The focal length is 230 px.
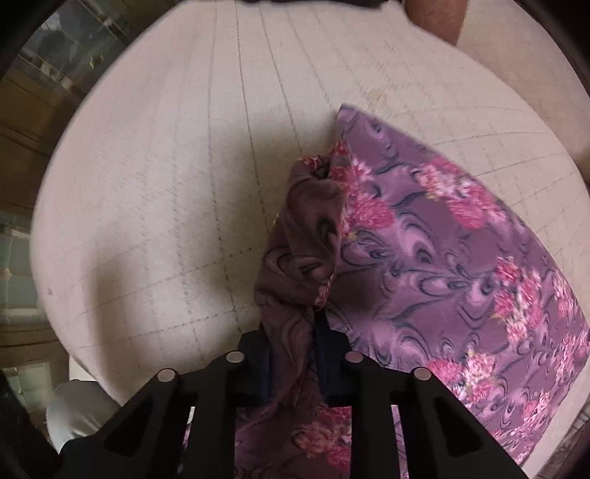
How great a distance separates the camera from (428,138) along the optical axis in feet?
0.48

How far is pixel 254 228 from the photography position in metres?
0.15

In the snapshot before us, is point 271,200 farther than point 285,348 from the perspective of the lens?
Yes

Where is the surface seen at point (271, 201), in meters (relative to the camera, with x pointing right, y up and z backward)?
(-0.013, 0.034, -0.153)

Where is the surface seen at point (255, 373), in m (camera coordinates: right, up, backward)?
(-0.013, -0.046, -0.077)

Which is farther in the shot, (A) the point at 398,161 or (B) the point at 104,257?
(B) the point at 104,257

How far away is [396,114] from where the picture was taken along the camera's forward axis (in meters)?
0.15

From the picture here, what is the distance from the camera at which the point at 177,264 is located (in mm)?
156

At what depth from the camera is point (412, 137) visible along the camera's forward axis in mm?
147

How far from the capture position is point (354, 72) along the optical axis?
0.16 meters

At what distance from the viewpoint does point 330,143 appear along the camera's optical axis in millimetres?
153

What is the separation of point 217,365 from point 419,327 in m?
0.12

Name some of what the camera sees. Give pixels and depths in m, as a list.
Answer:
- purple floral garment (443, 236): 0.126 m
- pale quilted cushion (166, 184): 0.169 m

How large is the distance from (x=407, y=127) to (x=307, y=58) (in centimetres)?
12.5

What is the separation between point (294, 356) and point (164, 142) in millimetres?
214

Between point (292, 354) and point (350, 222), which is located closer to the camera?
point (292, 354)

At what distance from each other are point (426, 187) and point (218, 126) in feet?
0.57

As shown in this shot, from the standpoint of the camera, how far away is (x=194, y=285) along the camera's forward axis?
15.2 cm
